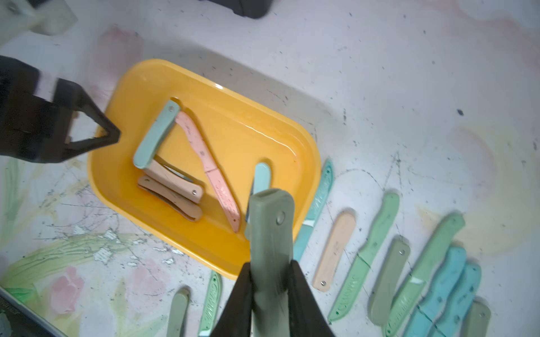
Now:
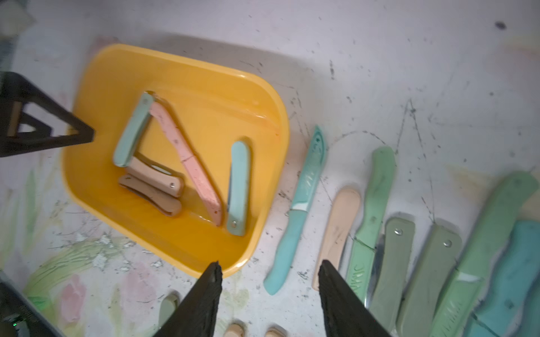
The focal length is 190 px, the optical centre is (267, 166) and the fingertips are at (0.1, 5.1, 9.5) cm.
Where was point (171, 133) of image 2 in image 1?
[197, 145]
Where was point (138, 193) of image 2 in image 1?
[160, 196]
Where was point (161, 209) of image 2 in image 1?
[184, 214]
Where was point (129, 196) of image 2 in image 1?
[150, 198]
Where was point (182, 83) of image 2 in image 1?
[212, 100]
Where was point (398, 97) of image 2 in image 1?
[390, 148]
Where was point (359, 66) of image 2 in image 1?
[365, 118]
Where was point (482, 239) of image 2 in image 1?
[428, 256]
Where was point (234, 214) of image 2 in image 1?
[253, 224]
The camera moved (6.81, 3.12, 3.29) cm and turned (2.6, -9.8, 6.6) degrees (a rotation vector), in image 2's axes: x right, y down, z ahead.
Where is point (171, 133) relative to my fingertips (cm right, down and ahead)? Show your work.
Same point in image 1: (197, 145)
Lens distortion: small
Without the rotation = (197, 145) rotated by (-2.6, 9.8, -6.6) degrees = (231, 160)
Parallax in x = 231 - 171 = 60 px
Pixels from centre = 231 - 267 = -36 px
Depth = (focal length * move right - pixels from centre * move ahead) / parallax = (190 * 6.81 - (-36) * 3.29) / 60 = (1293.9 - (-118.44)) / 60 = 1412.34 / 60 = 23.5 cm
Right of the camera: about -11.9 cm
Down from the camera: about -3.8 cm
Offset = (right, down, depth) - fingertips = (-11.9, -3.8, 23.5) - (0.1, 5.1, 9.5) = (-12.0, -8.9, 14.0) cm
Between the fingers? no
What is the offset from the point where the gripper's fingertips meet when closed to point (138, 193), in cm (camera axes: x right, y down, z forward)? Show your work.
Same point in image 1: (160, 196)
Lens distortion: small
Without the rotation = (160, 196) rotated by (-2.6, 9.8, -6.6) degrees = (203, 212)
Parallax in x = 203 - 138 = 65 px
Pixels from centre = 203 - 267 = -64 px
Depth = (focal length * move right - pixels from centre * move ahead) / parallax = (190 * 6.81 - (-64) * 3.29) / 65 = (1293.9 - (-210.56)) / 65 = 1504.46 / 65 = 23.1 cm
Right of the camera: about -15.7 cm
Down from the camera: about 3.1 cm
Offset = (right, down, depth) - fingertips = (-15.7, 3.1, 23.1) - (0.1, 5.1, 9.5) = (-15.8, -2.0, 13.6) cm
Between the fingers? no
